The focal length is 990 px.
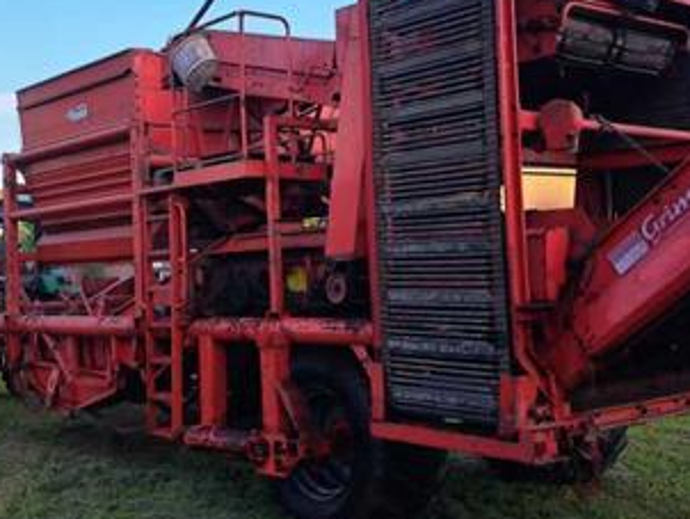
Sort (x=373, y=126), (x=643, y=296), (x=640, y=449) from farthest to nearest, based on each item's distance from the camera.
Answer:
(x=640, y=449) → (x=373, y=126) → (x=643, y=296)

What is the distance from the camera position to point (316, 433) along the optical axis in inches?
231

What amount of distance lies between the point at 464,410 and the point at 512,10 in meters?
1.90

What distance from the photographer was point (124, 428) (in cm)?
925

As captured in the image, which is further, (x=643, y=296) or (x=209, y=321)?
(x=209, y=321)

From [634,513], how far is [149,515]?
289cm

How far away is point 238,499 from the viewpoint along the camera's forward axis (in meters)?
6.51

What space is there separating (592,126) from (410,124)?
888 mm

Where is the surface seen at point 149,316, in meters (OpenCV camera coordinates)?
(-1.41, 0.41, 7.10)

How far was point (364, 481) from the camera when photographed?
5.49 meters

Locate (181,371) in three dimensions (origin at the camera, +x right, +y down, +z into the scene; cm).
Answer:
(-114, 78, 690)

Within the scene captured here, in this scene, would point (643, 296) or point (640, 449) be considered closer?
point (643, 296)

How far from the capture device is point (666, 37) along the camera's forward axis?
5.46 m

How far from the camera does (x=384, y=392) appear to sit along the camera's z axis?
5.21m

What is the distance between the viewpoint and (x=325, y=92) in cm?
748

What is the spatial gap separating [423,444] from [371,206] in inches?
49.8

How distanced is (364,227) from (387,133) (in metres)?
0.56

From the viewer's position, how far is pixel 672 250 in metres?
4.24

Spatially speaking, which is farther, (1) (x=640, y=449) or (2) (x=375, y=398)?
(1) (x=640, y=449)

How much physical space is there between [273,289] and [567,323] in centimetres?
203

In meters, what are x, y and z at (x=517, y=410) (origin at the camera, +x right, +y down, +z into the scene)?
(0.78, 0.68, 4.57)

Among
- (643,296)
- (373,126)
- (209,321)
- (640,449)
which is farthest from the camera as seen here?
(640,449)

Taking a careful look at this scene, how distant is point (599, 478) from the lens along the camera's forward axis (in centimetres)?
668
